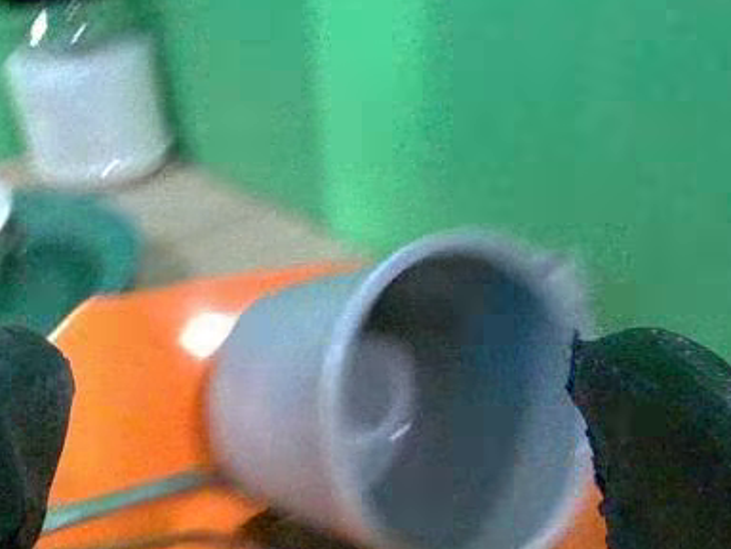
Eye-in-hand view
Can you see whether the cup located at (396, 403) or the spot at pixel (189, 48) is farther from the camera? the spot at pixel (189, 48)
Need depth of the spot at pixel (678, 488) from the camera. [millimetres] roughly 83 millimetres
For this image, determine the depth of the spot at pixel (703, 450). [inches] roughly 3.1 inches
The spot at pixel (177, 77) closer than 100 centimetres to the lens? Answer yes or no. yes
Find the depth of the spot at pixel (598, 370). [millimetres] roughly 97 millimetres
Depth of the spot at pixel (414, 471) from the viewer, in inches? roughly 9.2 inches
